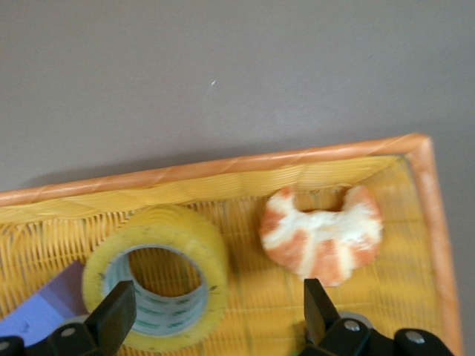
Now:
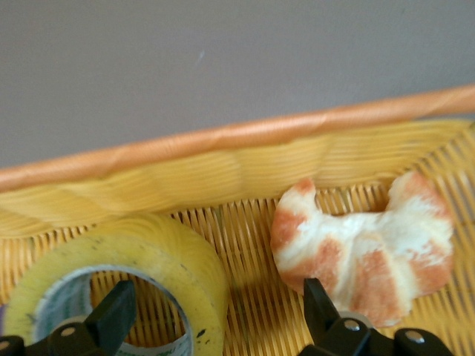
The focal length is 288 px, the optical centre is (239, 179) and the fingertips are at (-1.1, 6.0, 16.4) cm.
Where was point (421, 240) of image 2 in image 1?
[359, 233]
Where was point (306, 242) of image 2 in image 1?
[285, 231]
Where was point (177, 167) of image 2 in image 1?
[199, 181]
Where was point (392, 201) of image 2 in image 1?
[345, 204]
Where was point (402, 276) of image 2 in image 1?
[344, 255]
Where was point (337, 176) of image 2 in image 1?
[310, 184]
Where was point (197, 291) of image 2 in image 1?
[212, 262]
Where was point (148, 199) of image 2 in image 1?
[174, 196]
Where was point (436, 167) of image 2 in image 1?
[377, 182]
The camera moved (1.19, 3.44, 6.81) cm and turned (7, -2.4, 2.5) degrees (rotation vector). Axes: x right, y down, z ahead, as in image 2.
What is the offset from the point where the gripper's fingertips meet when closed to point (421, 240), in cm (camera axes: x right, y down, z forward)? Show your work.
In image 1: (359, 233)
Lens distortion: small
With the camera's turn undone = (359, 233) rotated by (-7, 2.4, -2.5) degrees = (381, 266)
Disparity in x = 381 - 421 = -40 px
Pixels from centre = 381 - 239 = 142 px
Depth = (focal length * move right - pixels from centre * move ahead) / disparity = (288 * 1.19 - 142 * 6.81) / (-40) = (342.72 - 967.02) / (-40) = -624.3 / (-40) = 15.6 cm
Right of the camera ≈ 10.0 cm
Down from the camera ≈ 3.4 cm
Offset = (right, down, depth) - fingertips = (10.0, 3.4, 15.6) - (-1.1, 6.0, 16.4) = (11.1, -2.6, -0.8) cm
Between the fingers? no
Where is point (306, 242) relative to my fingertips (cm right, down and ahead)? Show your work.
In image 1: (285, 231)
Lens distortion: small, but the shift is too small to rely on once the turn is undone
Estimated depth ≈ 16.2 cm
Right of the camera = (x - centre x) * depth / focal length = (306 - 239) * 16.2 / 288 = 3.8 cm
Down from the camera = (y - centre y) * depth / focal length = (242 - 179) * 16.2 / 288 = 3.5 cm
Offset = (right, down, depth) - fingertips = (3.8, 3.5, 16.2) - (-1.1, 6.0, 16.4) = (4.9, -2.5, -0.2) cm
Between the fingers? no
